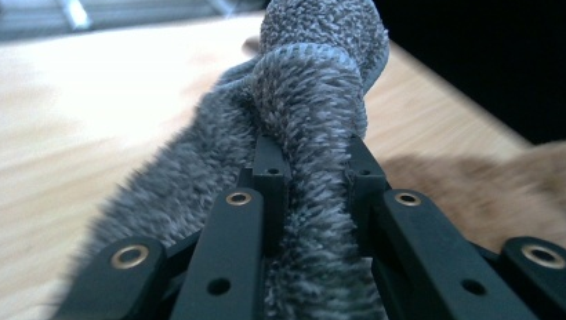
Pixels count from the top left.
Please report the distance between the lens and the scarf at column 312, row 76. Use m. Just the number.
0.10

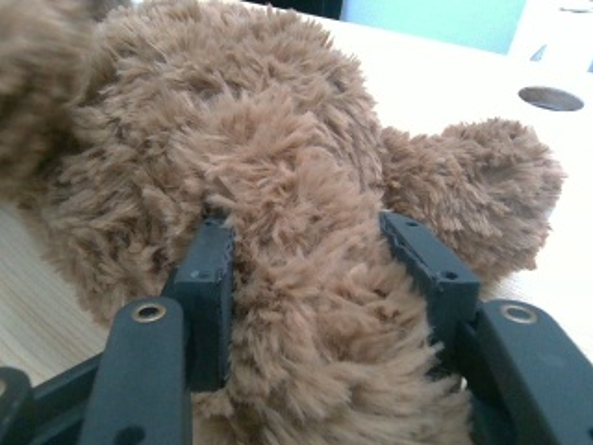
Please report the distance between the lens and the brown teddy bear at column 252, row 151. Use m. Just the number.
0.09

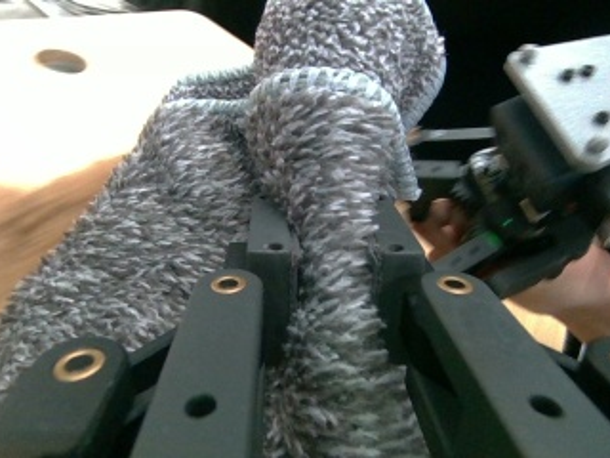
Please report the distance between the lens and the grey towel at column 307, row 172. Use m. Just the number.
0.10

